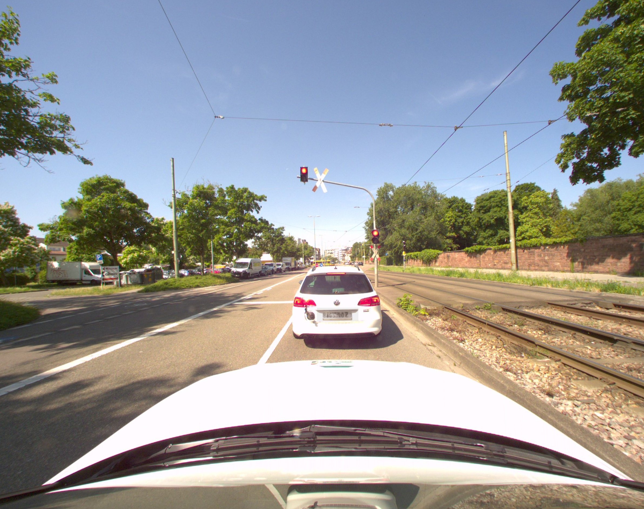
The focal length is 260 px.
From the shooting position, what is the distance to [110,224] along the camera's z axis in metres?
21.1

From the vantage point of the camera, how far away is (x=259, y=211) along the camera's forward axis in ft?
120

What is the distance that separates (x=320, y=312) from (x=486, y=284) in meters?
11.8

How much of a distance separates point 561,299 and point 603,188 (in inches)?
3325

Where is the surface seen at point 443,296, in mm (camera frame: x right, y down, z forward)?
(4362, 1491, 9228)

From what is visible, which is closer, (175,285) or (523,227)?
(175,285)

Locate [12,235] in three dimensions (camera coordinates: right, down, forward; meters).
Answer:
(-34.15, -2.00, 29.94)

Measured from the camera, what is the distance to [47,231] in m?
20.8

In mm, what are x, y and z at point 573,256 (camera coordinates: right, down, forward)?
(15194, 98, 15337)

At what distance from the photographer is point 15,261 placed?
2844cm

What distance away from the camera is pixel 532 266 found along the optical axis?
60.6 ft

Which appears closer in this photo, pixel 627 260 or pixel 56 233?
pixel 627 260

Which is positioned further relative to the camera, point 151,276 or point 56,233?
point 151,276

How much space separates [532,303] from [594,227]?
249 feet

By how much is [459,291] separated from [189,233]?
22486 millimetres

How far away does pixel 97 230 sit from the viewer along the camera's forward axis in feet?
72.4

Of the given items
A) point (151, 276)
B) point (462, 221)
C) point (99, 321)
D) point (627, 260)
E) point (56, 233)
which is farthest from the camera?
point (462, 221)

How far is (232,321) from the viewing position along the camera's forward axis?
6.96 metres

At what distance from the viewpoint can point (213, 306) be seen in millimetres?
9747

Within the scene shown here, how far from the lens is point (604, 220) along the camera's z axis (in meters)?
57.5

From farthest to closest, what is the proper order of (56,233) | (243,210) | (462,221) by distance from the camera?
(462,221)
(243,210)
(56,233)

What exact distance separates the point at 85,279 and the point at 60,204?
727 inches

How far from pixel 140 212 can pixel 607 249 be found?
109ft
